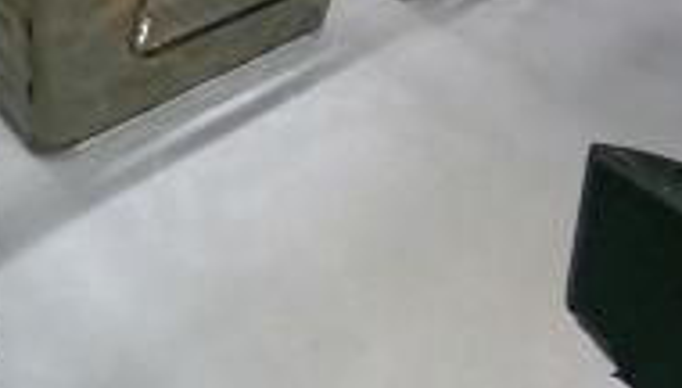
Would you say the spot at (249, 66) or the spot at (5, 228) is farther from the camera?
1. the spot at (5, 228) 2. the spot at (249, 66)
2
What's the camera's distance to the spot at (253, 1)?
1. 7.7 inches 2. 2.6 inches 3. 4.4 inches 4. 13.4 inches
4
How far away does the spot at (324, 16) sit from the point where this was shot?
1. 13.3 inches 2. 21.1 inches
1
